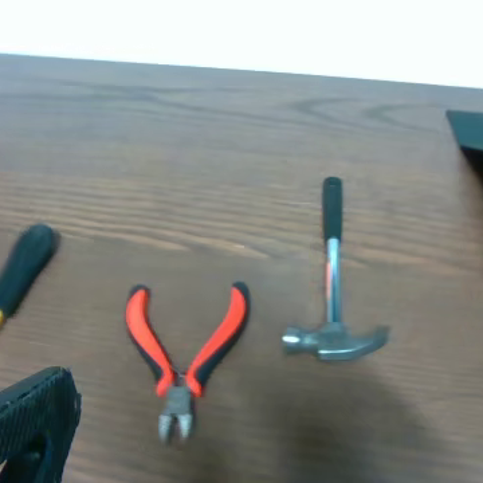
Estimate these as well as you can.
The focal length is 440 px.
**Question:** When listing objects in order starting from the image's left edge, does the black-handled screwdriver near 32,252 come before or after the gripper?
**Answer:** before

**Question:** Between the small hammer near 328,342 and the black-handled screwdriver near 32,252, which has the larger pixel column number, counting from the image's left edge: the black-handled screwdriver near 32,252 or the small hammer near 328,342?
**Answer:** the small hammer

